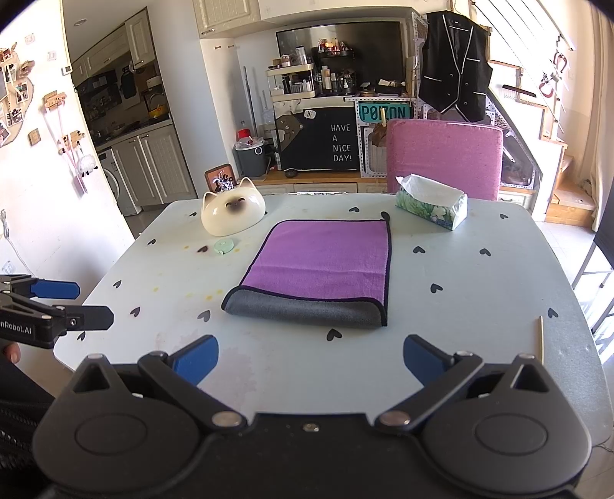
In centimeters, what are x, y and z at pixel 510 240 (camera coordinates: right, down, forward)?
(48.0, -6.2, 57.0)

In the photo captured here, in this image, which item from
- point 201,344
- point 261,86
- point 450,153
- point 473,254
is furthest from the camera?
point 261,86

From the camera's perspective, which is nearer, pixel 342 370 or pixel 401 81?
pixel 342 370

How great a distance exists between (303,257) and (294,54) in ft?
5.771

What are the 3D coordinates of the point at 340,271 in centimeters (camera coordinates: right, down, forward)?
(5.4, 1.0, 56.4)

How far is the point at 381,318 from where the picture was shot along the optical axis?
44.7cm

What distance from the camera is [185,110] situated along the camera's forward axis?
1831 mm

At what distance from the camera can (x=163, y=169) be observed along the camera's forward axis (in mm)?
2276

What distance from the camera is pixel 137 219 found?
2620mm

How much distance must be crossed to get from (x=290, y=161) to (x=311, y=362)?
1938 mm

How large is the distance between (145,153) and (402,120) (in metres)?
2.200

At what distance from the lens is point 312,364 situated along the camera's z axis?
421mm

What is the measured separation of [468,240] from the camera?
1.935 feet

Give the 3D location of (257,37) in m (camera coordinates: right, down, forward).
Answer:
(-0.451, -1.851, 1.738)

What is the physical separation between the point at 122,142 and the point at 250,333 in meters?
2.701

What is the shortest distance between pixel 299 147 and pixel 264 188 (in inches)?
17.26

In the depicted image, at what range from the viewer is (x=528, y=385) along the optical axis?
66mm

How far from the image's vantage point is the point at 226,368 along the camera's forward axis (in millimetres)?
429

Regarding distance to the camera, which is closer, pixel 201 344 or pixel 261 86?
pixel 201 344

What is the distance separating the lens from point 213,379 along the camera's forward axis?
41.4cm

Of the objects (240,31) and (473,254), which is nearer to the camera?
(473,254)

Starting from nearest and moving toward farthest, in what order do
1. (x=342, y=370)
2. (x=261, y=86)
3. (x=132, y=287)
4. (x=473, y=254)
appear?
(x=342, y=370), (x=473, y=254), (x=132, y=287), (x=261, y=86)

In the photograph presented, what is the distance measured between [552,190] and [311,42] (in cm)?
218.8
